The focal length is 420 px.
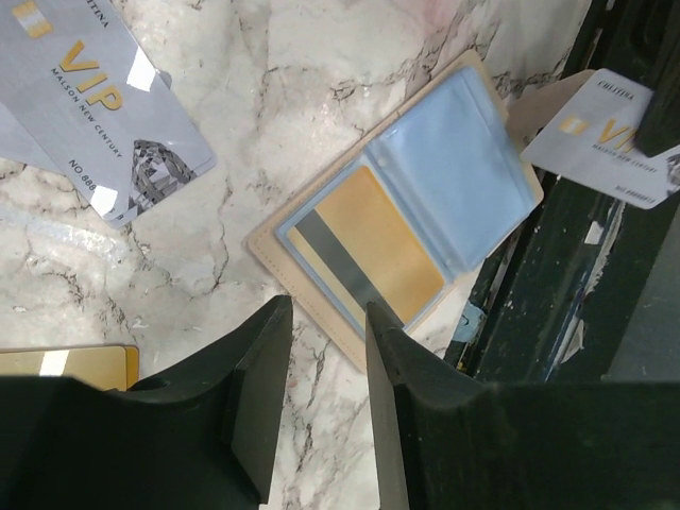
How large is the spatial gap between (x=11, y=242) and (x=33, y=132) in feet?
0.149

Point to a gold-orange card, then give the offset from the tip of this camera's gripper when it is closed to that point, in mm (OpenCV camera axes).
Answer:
(372, 255), offset (22, -21, 68)

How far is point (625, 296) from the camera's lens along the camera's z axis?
310mm

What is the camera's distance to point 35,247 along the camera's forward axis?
0.559 feet

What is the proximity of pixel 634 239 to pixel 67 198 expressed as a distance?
13.88 inches

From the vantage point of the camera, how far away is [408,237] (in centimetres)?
22.4

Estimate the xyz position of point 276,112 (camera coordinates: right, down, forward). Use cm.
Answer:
(-3.1, -6.9, 19.5)

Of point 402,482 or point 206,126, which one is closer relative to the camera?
point 402,482

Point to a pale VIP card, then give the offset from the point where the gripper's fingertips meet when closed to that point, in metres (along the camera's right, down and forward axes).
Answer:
[95,96], offset (-0.094, -0.085, 0.018)

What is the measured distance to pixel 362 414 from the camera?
24.8 centimetres

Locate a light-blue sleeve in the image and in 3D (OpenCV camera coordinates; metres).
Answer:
(457, 170), at (0.062, -0.049, 0.227)

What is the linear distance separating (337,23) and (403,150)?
0.221 feet

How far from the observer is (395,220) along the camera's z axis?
0.219 m

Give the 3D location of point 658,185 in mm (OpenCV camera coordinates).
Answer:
(163, -39, 212)

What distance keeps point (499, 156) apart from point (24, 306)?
9.60 inches

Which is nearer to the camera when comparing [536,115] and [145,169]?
[145,169]

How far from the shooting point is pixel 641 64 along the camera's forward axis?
274mm

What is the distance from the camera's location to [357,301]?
21.9 centimetres

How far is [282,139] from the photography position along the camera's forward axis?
198 millimetres

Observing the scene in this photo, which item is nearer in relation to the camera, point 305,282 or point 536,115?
point 305,282
